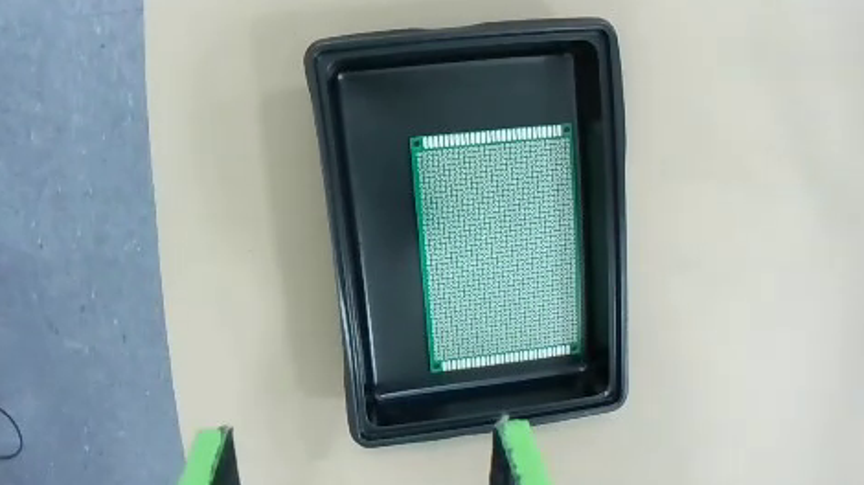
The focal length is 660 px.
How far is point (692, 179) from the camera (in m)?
0.318
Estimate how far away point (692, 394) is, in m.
0.347
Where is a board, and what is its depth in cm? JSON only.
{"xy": [497, 252], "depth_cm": 32.0}
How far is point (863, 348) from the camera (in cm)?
34.7
